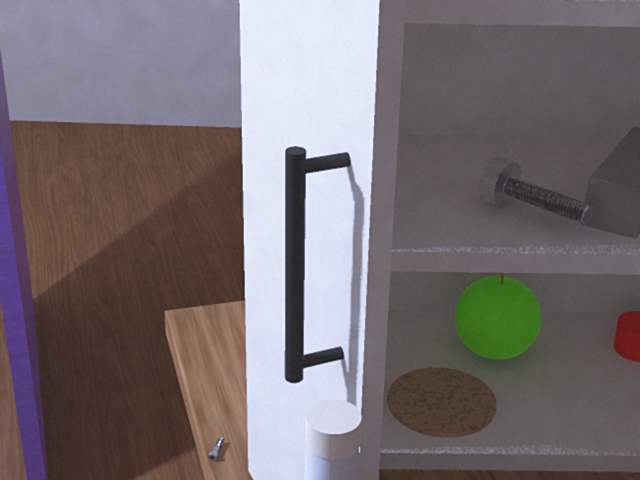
Please tell me the depth of the bolt at (511, 186) as seen from the camera.
(A) 84.2 centimeters
(B) 179.3 centimeters
(C) 381.8 centimeters
(A)
closer one? the surface at (293, 59) / the coaster at (441, 402)
(A) the surface at (293, 59)
(B) the coaster at (441, 402)
(A)
How far off is the surface at (157, 285) from whoever took this picture?
(A) 146.3 centimeters
(B) 274.7 centimeters
(C) 78.0 centimeters
(B)
ok so the surface at (287, 401) and the surface at (499, 424), which one is further away from the camera in this shot
(A) the surface at (287, 401)
(B) the surface at (499, 424)
(B)
Give the depth of the surface at (451, 399) relative to the camera.
(A) 94.3 centimeters
(B) 63.2 centimeters
(A)
What's the camera's distance to the surface at (542, 450)?
(A) 185.7 centimeters
(B) 89.2 centimeters
(B)
What's the distance to the surface at (519, 40) from the camera position?
(A) 203.9 centimeters
(B) 43.6 centimeters
(C) 94.3 centimeters
(C)
